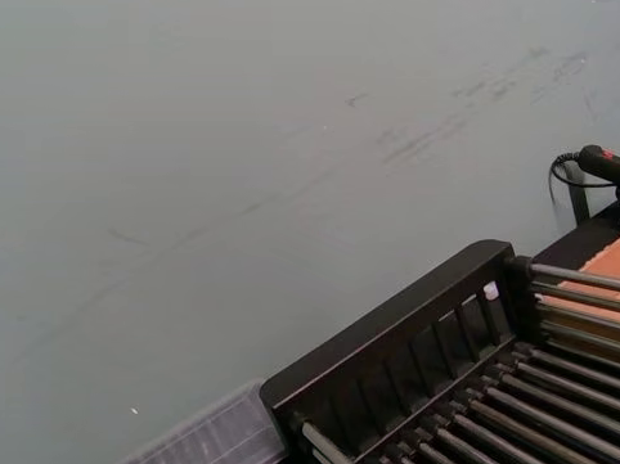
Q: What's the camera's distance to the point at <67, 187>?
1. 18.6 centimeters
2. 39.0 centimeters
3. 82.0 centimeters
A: 2. 39.0 centimeters
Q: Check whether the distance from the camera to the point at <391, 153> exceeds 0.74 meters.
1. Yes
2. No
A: 2. No
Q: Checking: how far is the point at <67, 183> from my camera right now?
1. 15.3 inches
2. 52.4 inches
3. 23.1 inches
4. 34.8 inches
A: 1. 15.3 inches
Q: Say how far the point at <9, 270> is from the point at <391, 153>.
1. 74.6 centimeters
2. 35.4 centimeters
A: 2. 35.4 centimeters
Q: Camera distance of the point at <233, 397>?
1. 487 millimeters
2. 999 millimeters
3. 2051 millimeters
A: 1. 487 millimeters
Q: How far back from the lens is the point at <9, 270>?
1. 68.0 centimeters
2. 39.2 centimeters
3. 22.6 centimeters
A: 2. 39.2 centimeters
